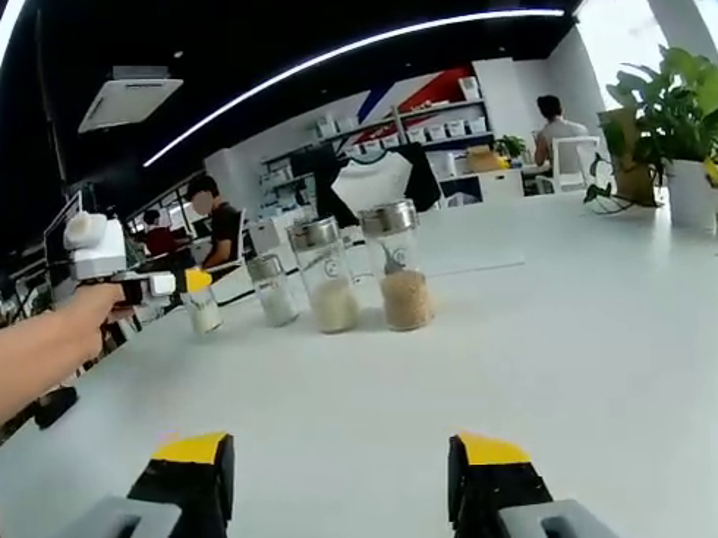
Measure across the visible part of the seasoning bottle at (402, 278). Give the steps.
Physical span ≈ 12.5 cm
Opposite edges: (385, 205), (415, 328)
Apparent span = √((415 − 385)² + (328 − 205)²) = 127 px
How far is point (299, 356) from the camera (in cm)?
32.2
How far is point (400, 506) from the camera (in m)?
0.135
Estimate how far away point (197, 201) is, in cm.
200.4
